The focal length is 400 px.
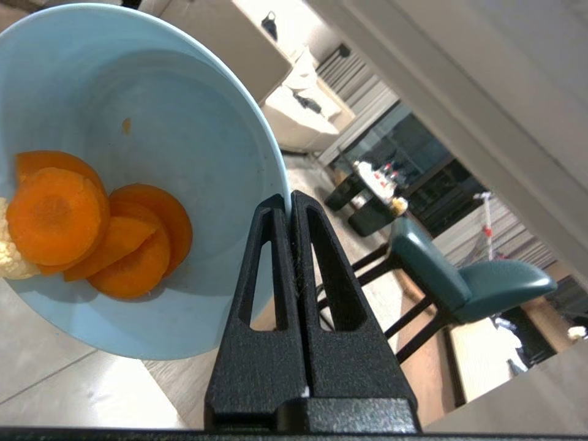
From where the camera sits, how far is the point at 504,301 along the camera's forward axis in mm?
1296

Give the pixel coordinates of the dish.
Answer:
(119, 122)

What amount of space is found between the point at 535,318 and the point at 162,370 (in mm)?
3132

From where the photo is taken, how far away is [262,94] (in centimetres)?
214.9

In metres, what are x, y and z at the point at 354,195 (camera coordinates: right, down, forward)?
(0.477, -0.206, 3.250)

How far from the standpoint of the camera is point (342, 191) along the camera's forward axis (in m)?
3.310

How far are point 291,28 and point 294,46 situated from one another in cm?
28.9

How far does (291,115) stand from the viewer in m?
2.752

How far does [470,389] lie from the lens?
2372 mm

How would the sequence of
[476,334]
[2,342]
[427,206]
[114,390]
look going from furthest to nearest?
1. [427,206]
2. [476,334]
3. [114,390]
4. [2,342]

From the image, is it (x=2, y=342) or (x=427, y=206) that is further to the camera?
(x=427, y=206)

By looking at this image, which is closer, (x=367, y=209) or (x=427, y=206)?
(x=367, y=209)

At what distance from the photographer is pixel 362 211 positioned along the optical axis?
326.1 cm

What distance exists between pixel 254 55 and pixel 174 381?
1717 mm

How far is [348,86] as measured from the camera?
448.9 cm

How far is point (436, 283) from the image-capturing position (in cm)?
128.1

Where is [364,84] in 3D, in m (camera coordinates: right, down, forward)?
(0.770, -1.500, 4.455)

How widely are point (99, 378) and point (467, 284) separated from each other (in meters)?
1.161
